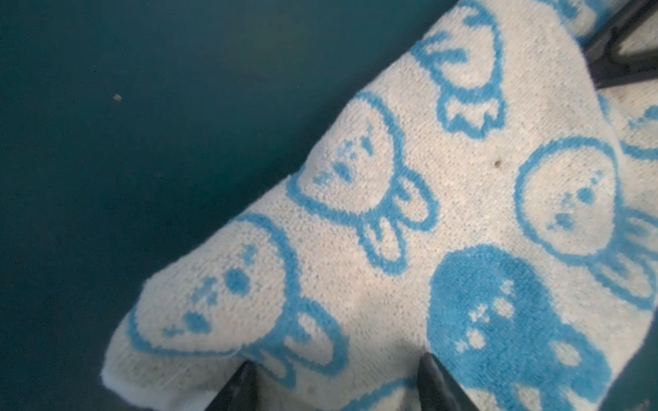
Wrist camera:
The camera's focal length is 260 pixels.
the depth at the spot at pixel (30, 303)? (in cm) Round it. Just the number. 9
Camera-to-spot at pixel (646, 365) range? (in cm) Round it. Just the number. 11
From the camera's viewpoint, is the spot at pixel (48, 146) closer in than the spot at pixel (183, 367)? Reply YES or NO. NO.
